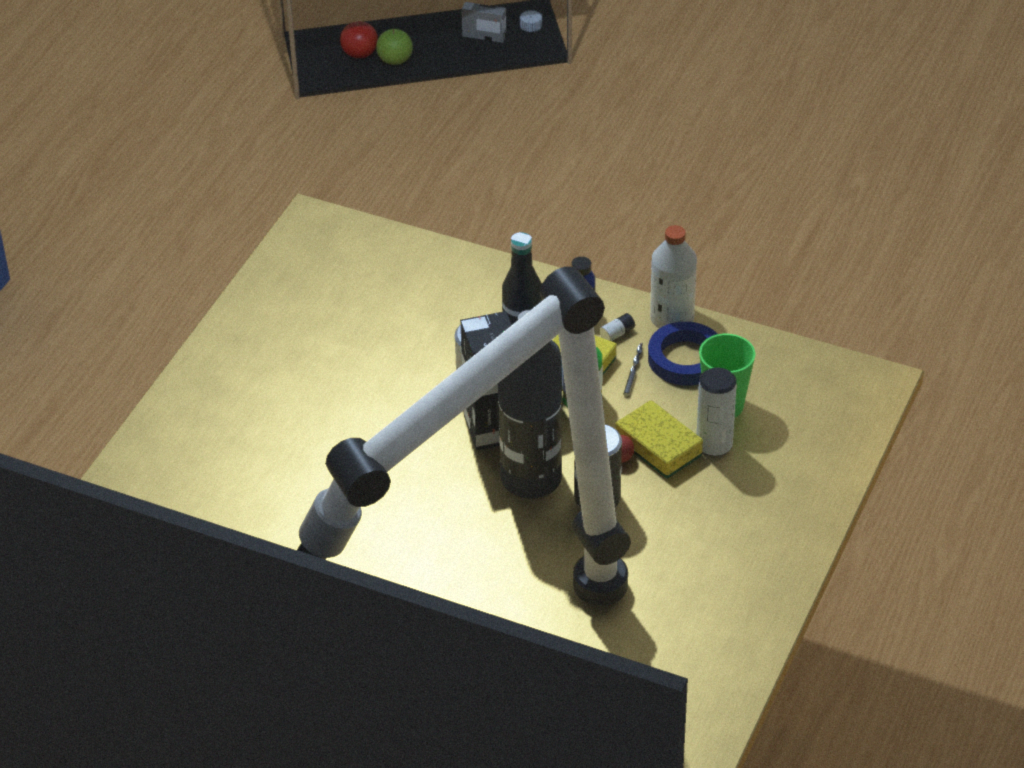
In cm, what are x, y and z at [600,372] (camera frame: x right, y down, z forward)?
(12.9, -1.7, 386.0)

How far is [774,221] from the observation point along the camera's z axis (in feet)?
16.794

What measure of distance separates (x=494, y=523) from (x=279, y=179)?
166.5cm

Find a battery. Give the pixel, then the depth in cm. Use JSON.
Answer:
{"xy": [617, 327], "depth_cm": 398.9}

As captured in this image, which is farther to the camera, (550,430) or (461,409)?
(550,430)

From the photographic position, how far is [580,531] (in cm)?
356.8

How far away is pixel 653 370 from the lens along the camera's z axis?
3.950 metres

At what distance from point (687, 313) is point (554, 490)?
1.290 ft

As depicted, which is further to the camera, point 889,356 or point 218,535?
point 889,356

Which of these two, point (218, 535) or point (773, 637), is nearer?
point (218, 535)

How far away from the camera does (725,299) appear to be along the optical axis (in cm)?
496.3

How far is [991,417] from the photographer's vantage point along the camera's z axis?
4732 mm

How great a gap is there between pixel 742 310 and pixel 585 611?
1.432 metres

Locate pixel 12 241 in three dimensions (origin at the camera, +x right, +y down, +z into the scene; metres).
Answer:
(-0.963, -0.275, 5.111)

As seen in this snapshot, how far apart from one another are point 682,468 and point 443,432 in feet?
1.162

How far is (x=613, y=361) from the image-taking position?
3.968 metres

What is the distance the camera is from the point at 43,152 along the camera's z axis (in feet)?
17.393

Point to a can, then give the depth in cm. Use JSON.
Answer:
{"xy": [716, 410], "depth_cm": 375.7}

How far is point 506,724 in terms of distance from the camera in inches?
122.57
